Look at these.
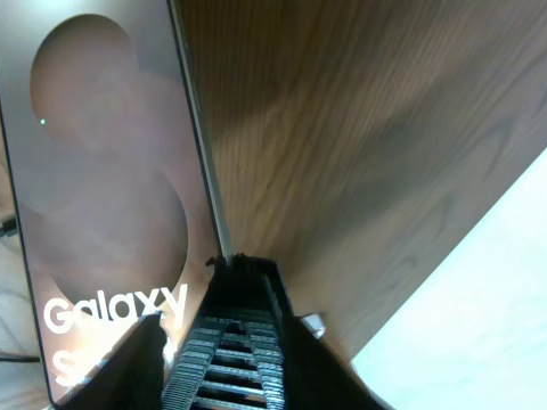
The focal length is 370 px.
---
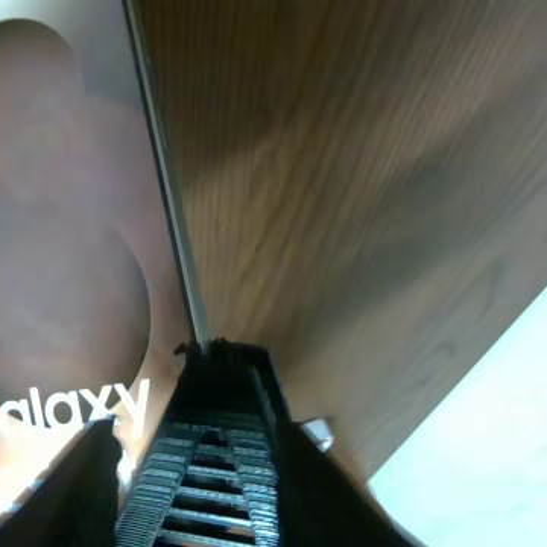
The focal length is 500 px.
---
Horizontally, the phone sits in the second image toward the left.
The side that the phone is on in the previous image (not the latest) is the left.
